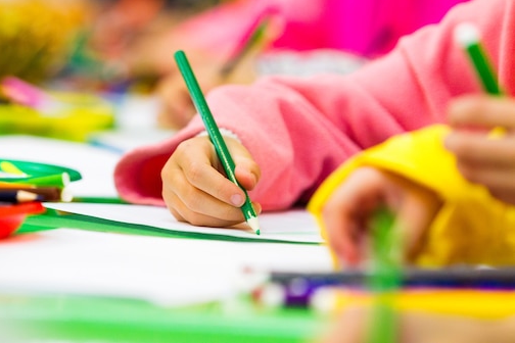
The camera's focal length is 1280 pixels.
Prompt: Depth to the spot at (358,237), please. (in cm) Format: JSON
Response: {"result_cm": 75.0}

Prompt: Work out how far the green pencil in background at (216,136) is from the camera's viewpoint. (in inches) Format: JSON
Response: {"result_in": 37.2}

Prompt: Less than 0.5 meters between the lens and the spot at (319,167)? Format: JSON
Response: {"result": false}

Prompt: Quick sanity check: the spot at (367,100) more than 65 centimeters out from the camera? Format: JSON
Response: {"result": true}

